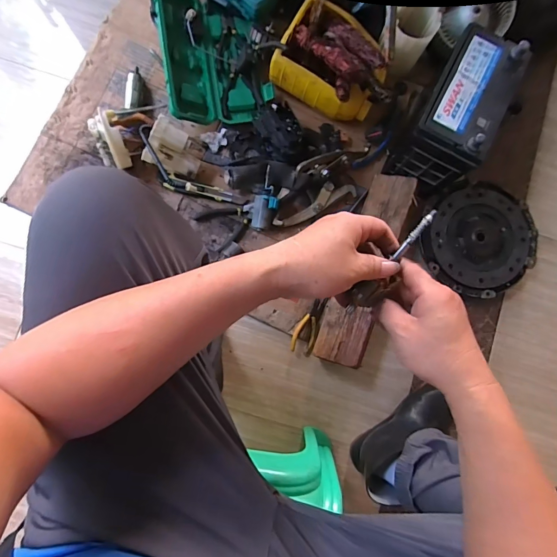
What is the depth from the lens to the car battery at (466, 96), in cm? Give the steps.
Opposite edges: (509, 41), (424, 182)
Actual size across the line of sight ≈ 31.8 cm
Size in the image = √((509 − 424)² + (182 − 41)²) = 165 px
Focal length ≈ 360 px
Depth = focal length × actual size / size in the image = 360 × 31.8 / 165 = 69.4 cm
